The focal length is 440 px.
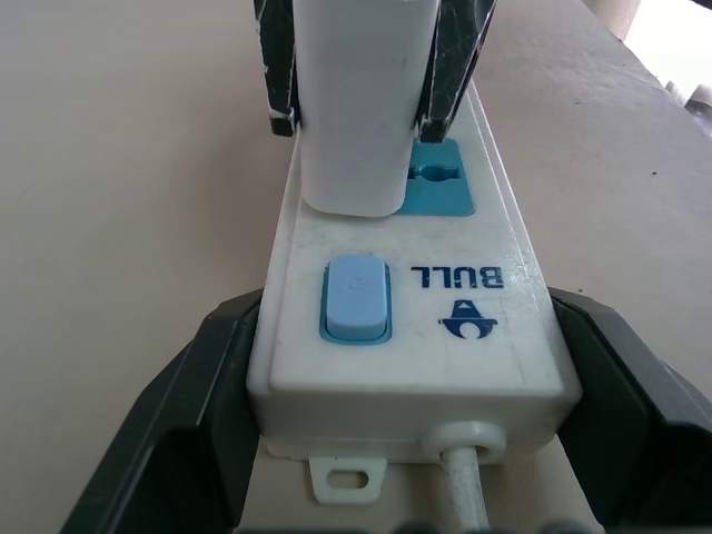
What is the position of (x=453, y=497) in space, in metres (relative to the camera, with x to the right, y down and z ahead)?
(0.017, 0.040, 0.076)

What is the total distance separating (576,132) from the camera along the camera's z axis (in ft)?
0.606

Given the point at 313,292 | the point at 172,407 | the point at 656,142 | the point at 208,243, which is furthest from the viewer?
the point at 656,142

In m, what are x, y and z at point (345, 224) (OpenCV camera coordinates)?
(-0.002, -0.010, 0.098)

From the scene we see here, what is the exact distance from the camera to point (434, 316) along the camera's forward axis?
0.271ft

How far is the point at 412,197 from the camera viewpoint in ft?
0.347

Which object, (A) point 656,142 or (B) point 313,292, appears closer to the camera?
(B) point 313,292

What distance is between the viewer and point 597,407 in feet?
0.228

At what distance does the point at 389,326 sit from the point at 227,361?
1.15 inches

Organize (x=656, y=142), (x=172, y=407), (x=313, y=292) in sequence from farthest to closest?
(x=656, y=142)
(x=313, y=292)
(x=172, y=407)

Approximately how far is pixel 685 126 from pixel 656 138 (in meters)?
0.021

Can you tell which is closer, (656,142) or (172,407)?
(172,407)

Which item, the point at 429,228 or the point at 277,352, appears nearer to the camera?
the point at 277,352

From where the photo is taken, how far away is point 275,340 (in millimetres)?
77

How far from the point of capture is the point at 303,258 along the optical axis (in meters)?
0.091

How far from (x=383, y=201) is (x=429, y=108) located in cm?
2.3

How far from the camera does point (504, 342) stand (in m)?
0.079

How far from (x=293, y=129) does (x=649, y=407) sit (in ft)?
0.239

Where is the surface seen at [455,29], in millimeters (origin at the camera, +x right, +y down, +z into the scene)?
(17, -40, 72)

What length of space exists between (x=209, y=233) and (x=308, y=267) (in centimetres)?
5.7

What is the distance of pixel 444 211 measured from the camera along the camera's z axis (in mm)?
102

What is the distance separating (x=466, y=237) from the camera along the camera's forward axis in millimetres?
97

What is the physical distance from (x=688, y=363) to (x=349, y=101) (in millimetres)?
106
